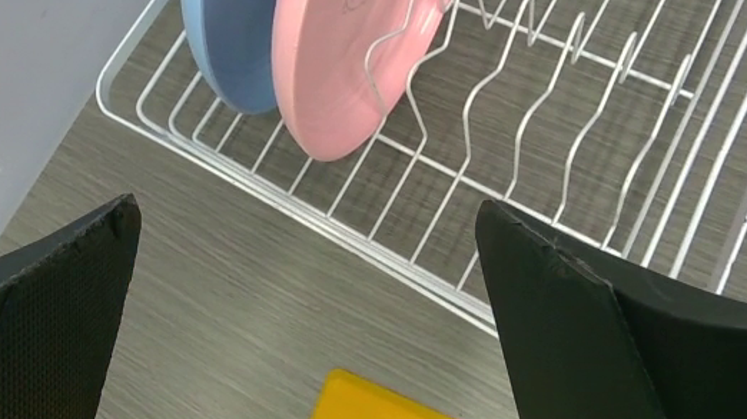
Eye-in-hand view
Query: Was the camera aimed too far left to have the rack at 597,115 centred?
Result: yes
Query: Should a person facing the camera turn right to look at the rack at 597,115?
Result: no
